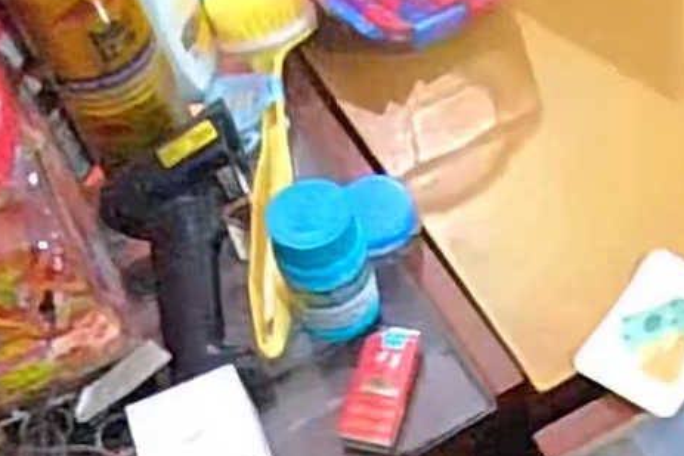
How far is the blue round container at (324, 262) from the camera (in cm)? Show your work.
Opposite edges: (300, 180), (348, 343)
Physical size ≈ 9.2 cm
Size in pixels = √((348 − 300)² + (343 − 180)²) = 170 px
Focal length ≈ 1060 px
Distance = focal length × physical size / size in pixels = 1060 × 9.2 / 170 = 57.4 cm
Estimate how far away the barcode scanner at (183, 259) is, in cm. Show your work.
Opposite edges: (145, 155), (235, 360)
Physical size ≈ 12.6 cm
Size in pixels = √((235 − 145)² + (360 − 155)²) = 224 px
Distance = focal length × physical size / size in pixels = 1060 × 12.6 / 224 = 59.6 cm
